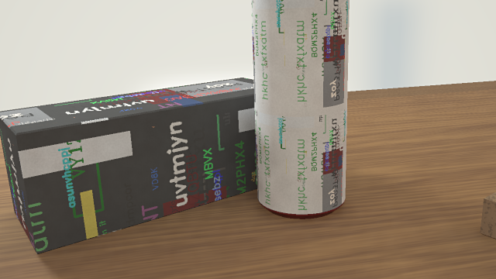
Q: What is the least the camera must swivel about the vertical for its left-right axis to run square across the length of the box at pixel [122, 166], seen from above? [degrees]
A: 56
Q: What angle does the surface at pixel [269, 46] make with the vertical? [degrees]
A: 0
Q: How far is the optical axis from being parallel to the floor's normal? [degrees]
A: 74
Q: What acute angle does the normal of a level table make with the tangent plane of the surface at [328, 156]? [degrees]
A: 0
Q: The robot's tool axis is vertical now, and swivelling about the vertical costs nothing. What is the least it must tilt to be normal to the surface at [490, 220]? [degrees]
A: 90
